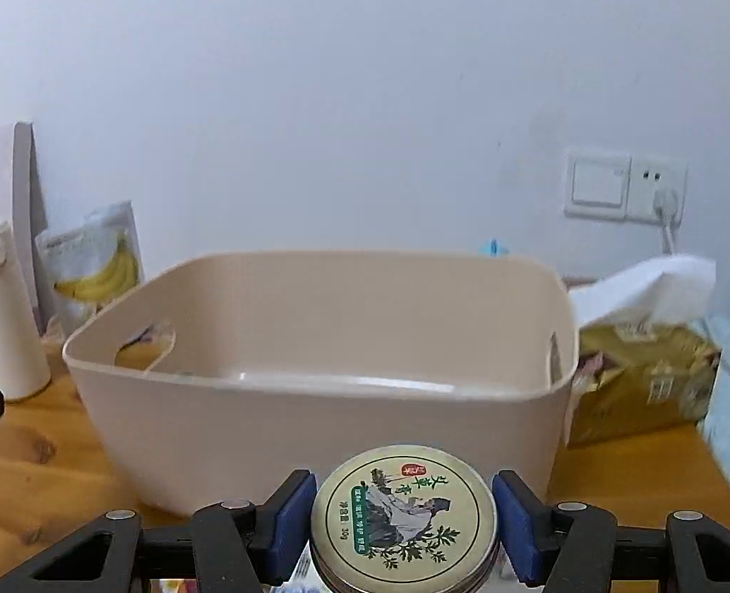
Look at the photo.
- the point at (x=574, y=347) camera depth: 241 millimetres
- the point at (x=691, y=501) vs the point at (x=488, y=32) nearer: the point at (x=691, y=501)
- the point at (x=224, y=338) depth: 451 millimetres
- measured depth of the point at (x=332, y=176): 673 millimetres
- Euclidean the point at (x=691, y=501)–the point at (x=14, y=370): 600 millimetres
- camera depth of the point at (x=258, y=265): 430 millimetres
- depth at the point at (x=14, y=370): 447 millimetres
